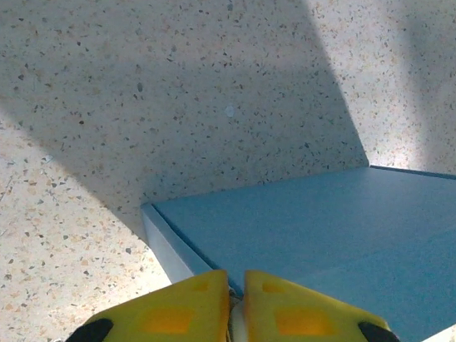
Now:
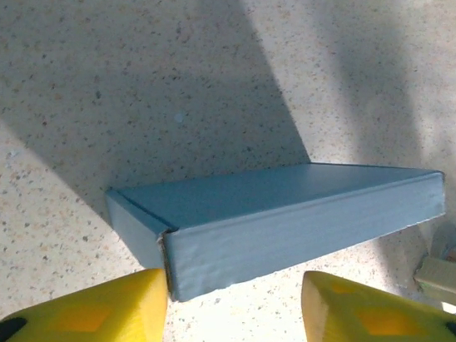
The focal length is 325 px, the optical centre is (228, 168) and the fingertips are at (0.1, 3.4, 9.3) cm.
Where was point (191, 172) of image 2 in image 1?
[243, 174]
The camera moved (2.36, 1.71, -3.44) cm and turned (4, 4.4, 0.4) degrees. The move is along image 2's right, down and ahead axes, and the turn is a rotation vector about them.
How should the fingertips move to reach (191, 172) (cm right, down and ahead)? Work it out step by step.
In image 1: (243, 174)
Lens distortion: small
Corrected for the turn = (243, 174) rotated by (-4, -4.4, -0.4) degrees = (218, 197)
Disparity in x = 218 − 191 = 27 px
Pixels from centre = 218 − 228 = -10 px
Depth = (focal length × move right − pixels from centre × move ahead) / disparity = (325 × 2.36 − (-10) × (-3.44)) / 27 = (767 − 34.4) / 27 = 732.6 / 27 = 27.1 cm
Right of the camera = (x − centre x) × depth / focal length = (191 − 228) × 27.1 / 325 = -3.1 cm
Down from the camera = (y − centre y) × depth / focal length = (172 − 168) × 27.1 / 325 = 0.3 cm
From the fingertips = (right, down, depth) − fingertips = (-3.1, 0.3, 27.1) − (0.1, 3.4, 9.3) = (-3.2, -3.1, 17.8) cm
Between the fingers? no
